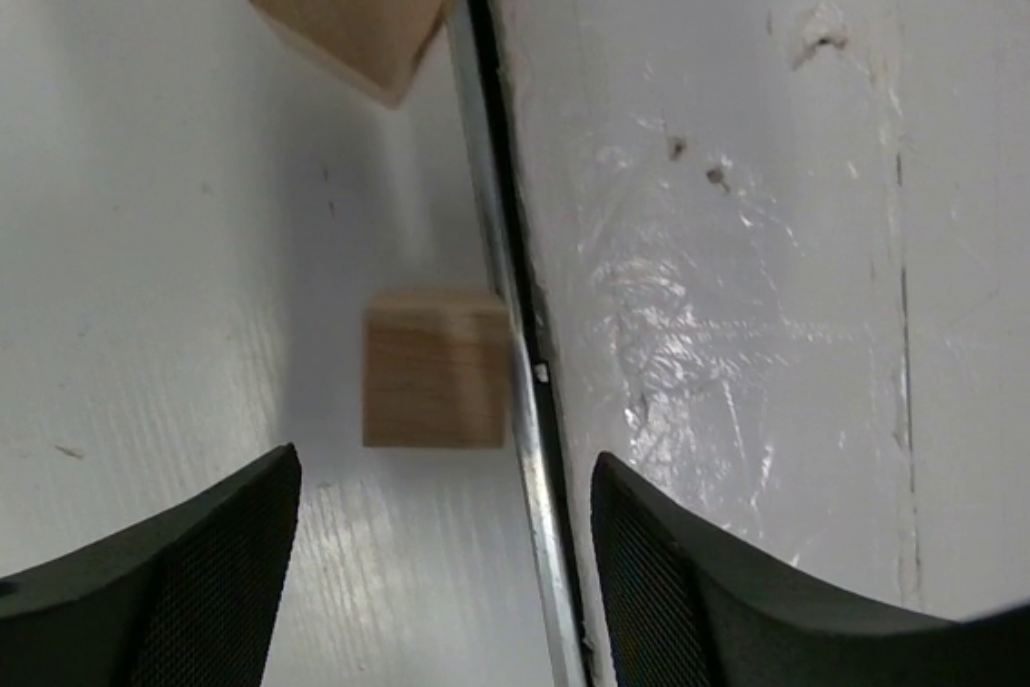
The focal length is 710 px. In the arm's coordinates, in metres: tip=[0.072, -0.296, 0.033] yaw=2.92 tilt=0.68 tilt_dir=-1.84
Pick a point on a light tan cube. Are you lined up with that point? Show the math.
Light tan cube: pixel (438, 389)
Where the gripper would land, going straight down: (441, 461)
Gap right in the picture ~ 0.000 m
Gap up in the picture ~ 0.015 m
Picture right, in the arm's axes = (cos(yaw), sin(yaw)) = (cos(2.92), sin(2.92)) = (-0.976, 0.220)
Picture up, in the arm's axes = (-sin(yaw), cos(yaw)) = (-0.220, -0.976)
Move = gap right * picture right + gap up * picture up = 0.000 * (-0.976, 0.220) + 0.015 * (-0.220, -0.976) = (-0.003, -0.015) m
New position = tip + move = (0.072, -0.296) + (-0.003, -0.015) = (0.069, -0.311) m
Distance to move = sqrt((-0.003)**2 + (-0.015)**2) = 0.015 m
Lined up (within 0.02 m)? 0.015 < 0.02, so yes
